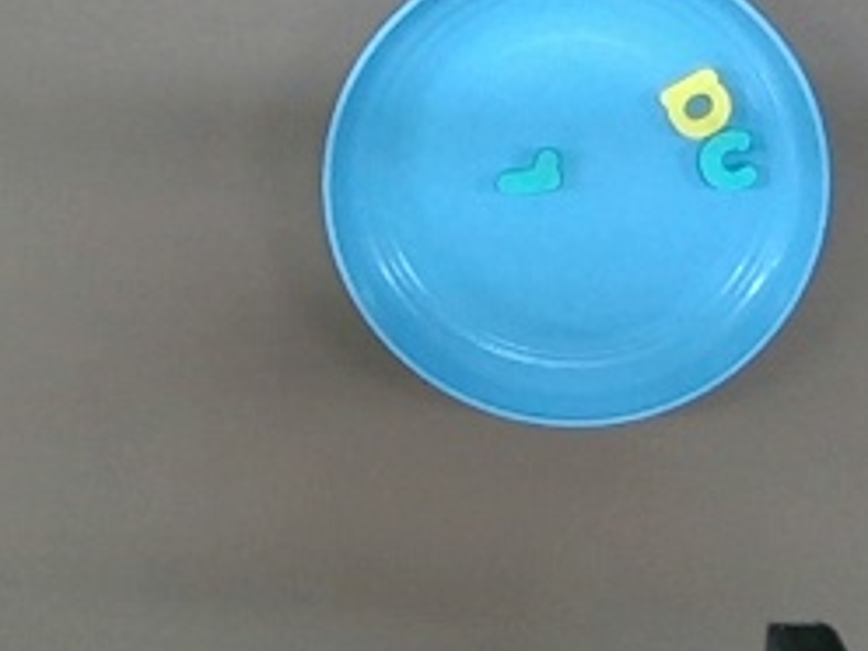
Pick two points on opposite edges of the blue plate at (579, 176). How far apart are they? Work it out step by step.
Actual span ~ 19.7 cm
Edges: (323, 183), (827, 183)
Apparent span = 827 - 323 = 504 px
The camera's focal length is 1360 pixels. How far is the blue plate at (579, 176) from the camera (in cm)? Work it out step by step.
Depth = focal length * actual span / apparent span = 1360 * 19.7 / 504 = 53.2 cm
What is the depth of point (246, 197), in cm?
56.2
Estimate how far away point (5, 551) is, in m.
0.607
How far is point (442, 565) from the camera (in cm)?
59.9
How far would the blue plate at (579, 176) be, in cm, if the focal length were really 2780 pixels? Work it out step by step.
Depth = focal length * actual span / apparent span = 2780 * 19.7 / 504 = 108.7 cm
